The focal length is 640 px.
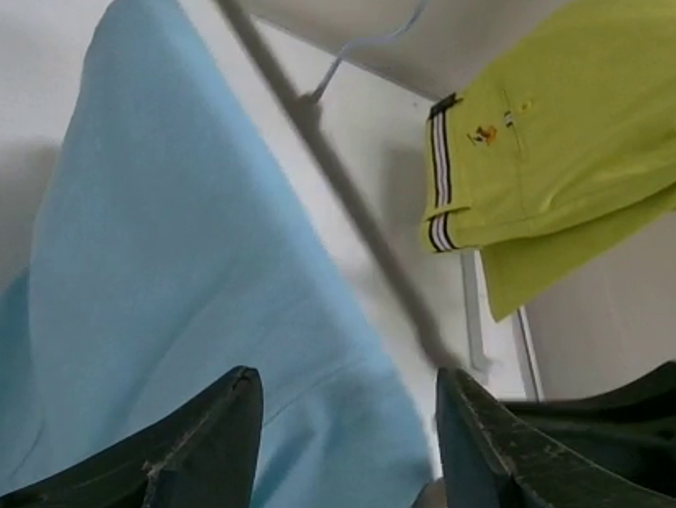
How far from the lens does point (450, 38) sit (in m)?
0.86

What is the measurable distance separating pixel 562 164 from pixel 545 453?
521 mm

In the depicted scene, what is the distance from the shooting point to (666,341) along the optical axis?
0.72 meters

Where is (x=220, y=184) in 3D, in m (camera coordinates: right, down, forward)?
(-0.054, -0.032, 0.303)

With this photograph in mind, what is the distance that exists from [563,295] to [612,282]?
0.07 metres

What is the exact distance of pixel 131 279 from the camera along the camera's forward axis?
32.7 cm

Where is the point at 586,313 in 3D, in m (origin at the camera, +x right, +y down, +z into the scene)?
(0.322, 0.077, 0.808)

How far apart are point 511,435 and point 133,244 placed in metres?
0.27

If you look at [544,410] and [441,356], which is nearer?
[544,410]

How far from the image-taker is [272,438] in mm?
272

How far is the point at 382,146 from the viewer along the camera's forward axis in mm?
791

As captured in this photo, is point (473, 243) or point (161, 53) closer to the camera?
point (161, 53)

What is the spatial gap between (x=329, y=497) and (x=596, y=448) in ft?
0.38

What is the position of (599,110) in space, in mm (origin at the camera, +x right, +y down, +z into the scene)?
(231, -126, 564)

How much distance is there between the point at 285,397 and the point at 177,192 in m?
0.11

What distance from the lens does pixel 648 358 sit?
2.406 feet

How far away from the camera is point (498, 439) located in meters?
0.09

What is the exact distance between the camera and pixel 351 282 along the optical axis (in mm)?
662

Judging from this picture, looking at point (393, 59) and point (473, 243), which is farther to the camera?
point (393, 59)

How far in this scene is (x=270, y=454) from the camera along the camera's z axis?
0.28 metres

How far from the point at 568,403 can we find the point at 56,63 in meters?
0.50

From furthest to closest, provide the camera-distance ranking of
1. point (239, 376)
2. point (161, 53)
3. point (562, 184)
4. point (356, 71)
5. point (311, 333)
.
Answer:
point (356, 71) → point (562, 184) → point (161, 53) → point (311, 333) → point (239, 376)

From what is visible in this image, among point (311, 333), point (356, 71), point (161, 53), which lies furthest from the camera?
point (356, 71)
